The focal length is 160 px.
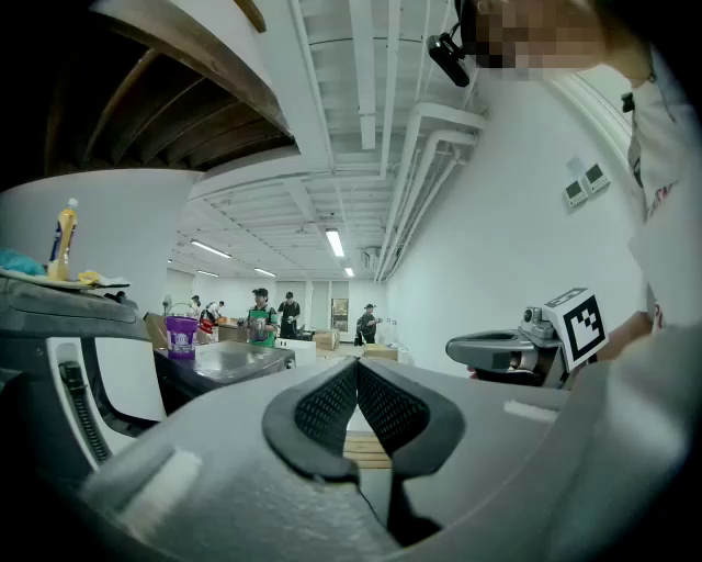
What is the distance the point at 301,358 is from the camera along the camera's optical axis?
10.553ft

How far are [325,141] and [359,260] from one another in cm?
357.1

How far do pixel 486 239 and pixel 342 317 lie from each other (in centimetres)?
452.3

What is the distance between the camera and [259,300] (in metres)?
2.047

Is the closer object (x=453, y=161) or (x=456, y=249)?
(x=453, y=161)

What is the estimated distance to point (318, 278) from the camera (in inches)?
208.58

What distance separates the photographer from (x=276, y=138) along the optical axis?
3.857 feet

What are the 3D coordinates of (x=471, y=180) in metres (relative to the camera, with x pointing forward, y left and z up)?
(1.040, -0.936, 0.759)

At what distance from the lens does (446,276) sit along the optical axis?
62.99 inches

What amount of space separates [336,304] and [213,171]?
444.5cm

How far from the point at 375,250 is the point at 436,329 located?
2402 millimetres

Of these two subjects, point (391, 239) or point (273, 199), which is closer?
point (273, 199)

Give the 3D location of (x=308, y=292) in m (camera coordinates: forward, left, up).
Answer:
(5.276, 1.435, -0.532)

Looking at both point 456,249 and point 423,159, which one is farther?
point 456,249

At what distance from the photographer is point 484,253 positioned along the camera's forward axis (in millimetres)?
1004

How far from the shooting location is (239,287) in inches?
183.76

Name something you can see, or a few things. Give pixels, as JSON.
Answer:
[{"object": "yellow bottle", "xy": [63, 236]}]

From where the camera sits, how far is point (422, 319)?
2.271 metres
